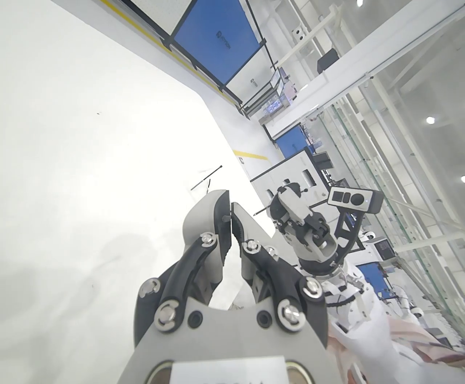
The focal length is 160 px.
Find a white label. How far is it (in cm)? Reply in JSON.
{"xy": [254, 370], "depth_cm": 4.5}
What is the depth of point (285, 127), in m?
2.92
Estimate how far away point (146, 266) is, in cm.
20.2
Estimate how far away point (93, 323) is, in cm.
14.5
